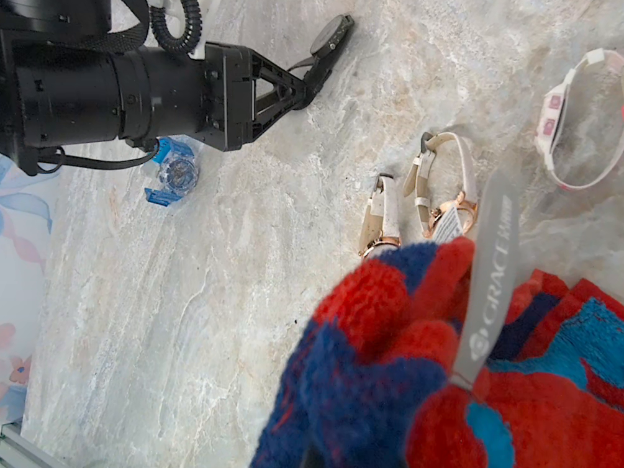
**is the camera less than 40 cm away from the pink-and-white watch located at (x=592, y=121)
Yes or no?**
yes

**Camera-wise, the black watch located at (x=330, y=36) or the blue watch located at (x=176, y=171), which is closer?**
the black watch

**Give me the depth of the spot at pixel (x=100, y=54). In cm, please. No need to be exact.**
25 cm

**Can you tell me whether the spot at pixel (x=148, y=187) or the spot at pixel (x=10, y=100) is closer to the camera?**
the spot at pixel (x=10, y=100)

